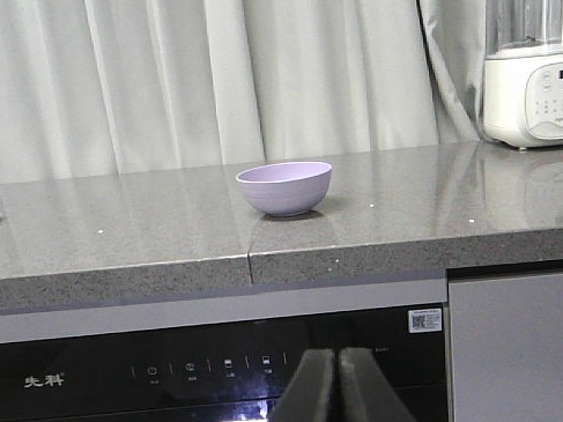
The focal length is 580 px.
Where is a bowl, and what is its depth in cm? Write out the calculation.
Position in the image: (288, 187)
Edge pixels: (242, 189), (327, 189)
Apparent size = 327 - 242 = 85 px
True size ~ 11.4 cm
Distance = focal length * true size / apparent size = 580 * 11.4 / 85 = 77.8 cm
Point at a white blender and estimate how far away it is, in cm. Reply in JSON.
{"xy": [545, 91], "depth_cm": 100.6}
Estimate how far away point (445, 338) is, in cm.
70.8
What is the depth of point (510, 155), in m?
1.06
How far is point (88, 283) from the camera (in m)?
0.66
